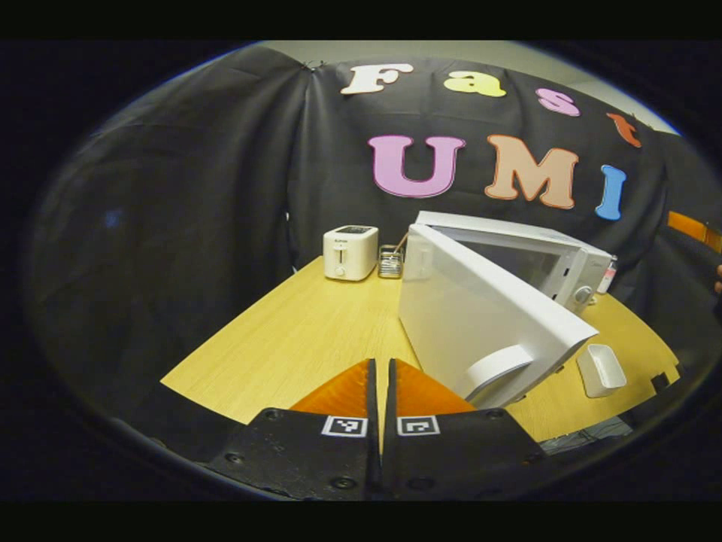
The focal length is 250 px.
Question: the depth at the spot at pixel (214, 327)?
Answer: Approximately 64.7 cm.

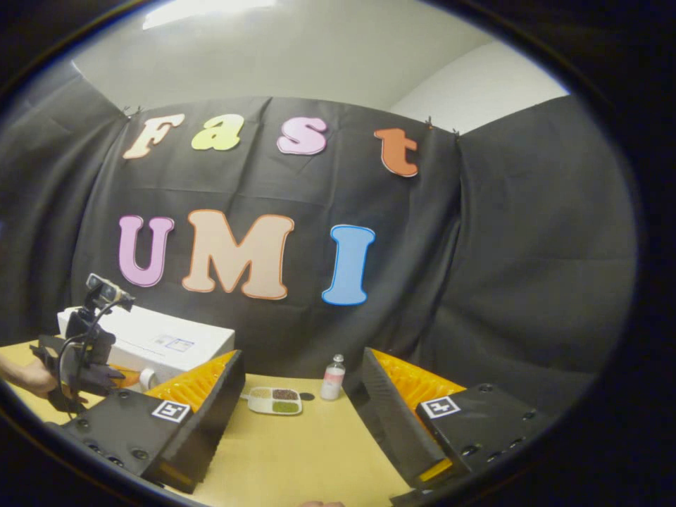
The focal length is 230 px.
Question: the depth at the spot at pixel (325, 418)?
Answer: Approximately 46.8 cm.

